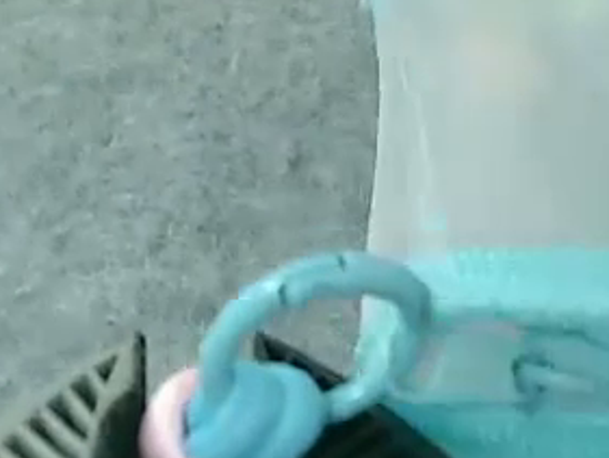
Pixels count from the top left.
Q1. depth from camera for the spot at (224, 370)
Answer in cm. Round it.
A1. 11

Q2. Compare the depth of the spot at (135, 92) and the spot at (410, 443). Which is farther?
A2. spot at (135, 92)

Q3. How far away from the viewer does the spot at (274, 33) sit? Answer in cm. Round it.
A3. 32

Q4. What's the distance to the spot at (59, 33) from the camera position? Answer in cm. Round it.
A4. 34

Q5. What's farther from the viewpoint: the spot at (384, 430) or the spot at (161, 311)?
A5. spot at (161, 311)

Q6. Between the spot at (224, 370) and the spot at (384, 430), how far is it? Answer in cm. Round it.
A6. 2

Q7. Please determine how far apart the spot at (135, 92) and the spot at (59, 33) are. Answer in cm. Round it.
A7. 5

